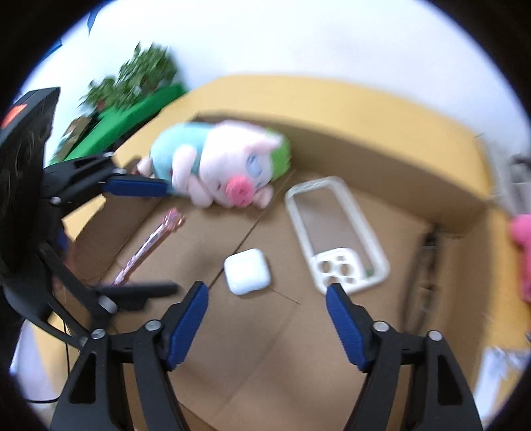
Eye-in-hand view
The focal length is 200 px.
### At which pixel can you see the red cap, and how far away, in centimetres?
not in the image

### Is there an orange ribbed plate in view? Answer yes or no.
no

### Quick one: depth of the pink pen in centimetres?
25.6 centimeters

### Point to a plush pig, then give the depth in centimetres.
(x=226, y=169), 22.6 centimeters

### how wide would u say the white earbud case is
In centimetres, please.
4.7 centimeters

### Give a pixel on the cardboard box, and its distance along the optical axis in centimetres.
(x=382, y=172), 22.9 centimeters

